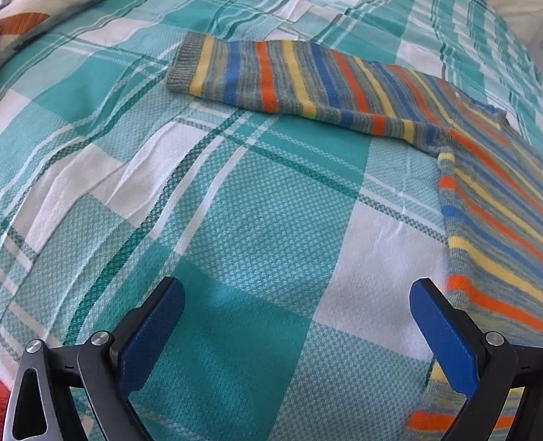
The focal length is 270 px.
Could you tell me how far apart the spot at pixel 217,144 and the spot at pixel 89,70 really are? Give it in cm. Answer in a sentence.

The straight-line distance between the spot at pixel 217,144 and the spot at pixel 89,70 is 15.3 cm.

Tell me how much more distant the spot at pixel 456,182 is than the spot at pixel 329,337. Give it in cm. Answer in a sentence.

Depth-wise, the spot at pixel 456,182 exceeds the spot at pixel 329,337 by 6.3 cm.

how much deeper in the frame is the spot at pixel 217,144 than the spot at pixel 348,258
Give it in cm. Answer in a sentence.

With the spot at pixel 348,258 set to zero depth, the spot at pixel 217,144 sits at 2.2 cm.

